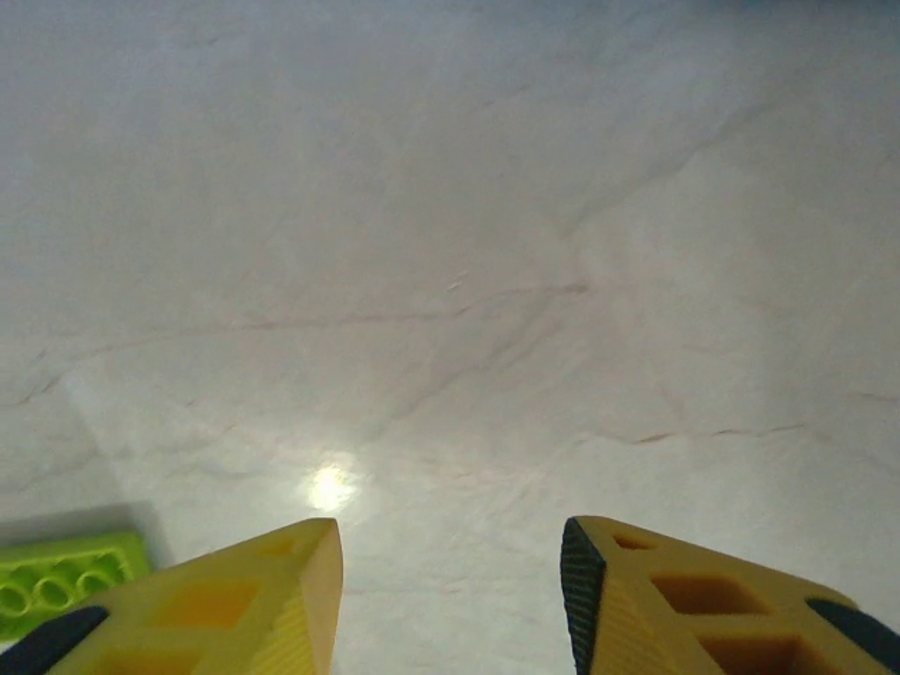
Is the green lego at <48, 577> on the gripper's right or left side? left
Let me know the depth of the green lego at <48, 577>. Measure in cm. A rough figure will do. 19 centimetres
Where does the green lego at <48, 577> lie vertically with respect to the gripper's line of approach, according to the wrist camera (cm)? A rough figure will do. 8 centimetres down
